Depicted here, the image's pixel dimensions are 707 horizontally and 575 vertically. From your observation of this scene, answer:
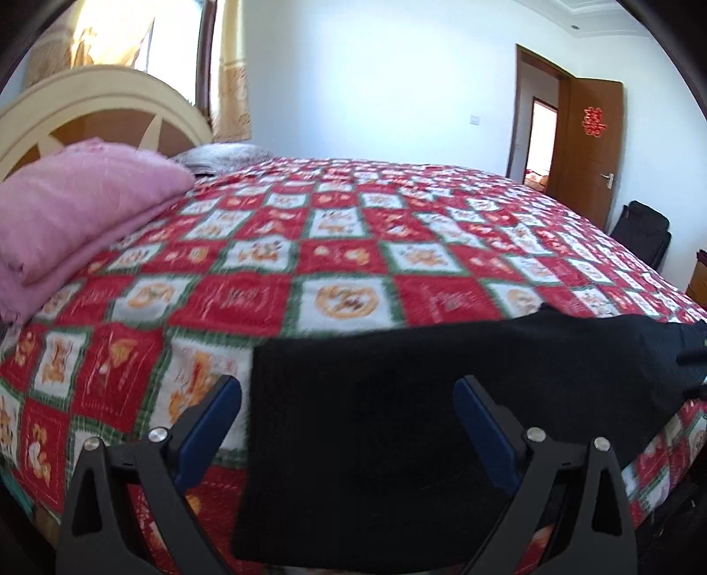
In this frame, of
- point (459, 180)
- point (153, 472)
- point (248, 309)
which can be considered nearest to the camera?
point (153, 472)

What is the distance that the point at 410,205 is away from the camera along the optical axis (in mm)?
516

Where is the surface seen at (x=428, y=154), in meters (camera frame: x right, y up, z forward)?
(0.750, 1.328, 2.100)

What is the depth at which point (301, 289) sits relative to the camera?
0.804 feet

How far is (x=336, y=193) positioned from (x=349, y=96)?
194.5cm

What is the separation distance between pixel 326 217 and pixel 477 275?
260mm

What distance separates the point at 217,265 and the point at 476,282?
286 mm

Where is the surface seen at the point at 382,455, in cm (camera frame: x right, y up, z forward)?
(1.9, -7.9, 12.2)

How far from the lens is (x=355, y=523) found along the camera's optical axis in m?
0.09

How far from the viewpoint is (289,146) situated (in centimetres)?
203.4

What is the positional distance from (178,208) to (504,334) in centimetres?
62.1

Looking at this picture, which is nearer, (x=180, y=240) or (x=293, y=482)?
(x=293, y=482)

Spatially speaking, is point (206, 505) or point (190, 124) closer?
point (206, 505)

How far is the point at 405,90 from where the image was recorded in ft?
5.77

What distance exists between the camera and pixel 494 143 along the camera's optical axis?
1.99 meters

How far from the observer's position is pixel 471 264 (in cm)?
30.9

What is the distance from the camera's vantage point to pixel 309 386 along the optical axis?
0.493ft
